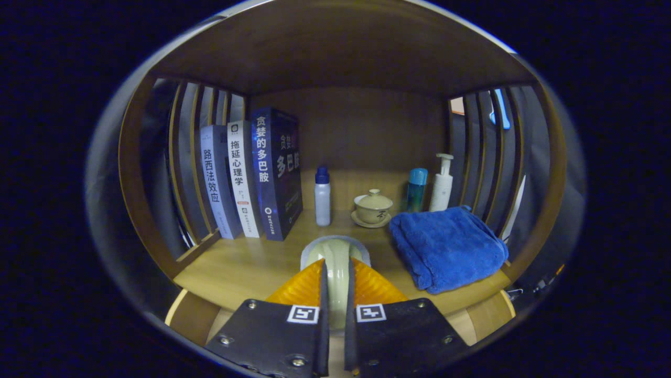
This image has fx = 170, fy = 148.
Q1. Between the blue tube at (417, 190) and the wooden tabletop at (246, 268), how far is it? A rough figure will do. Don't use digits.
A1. Thirty-seven centimetres.

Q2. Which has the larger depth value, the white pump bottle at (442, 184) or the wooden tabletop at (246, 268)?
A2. The white pump bottle.

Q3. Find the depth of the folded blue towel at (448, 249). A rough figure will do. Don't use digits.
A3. Nineteen centimetres.

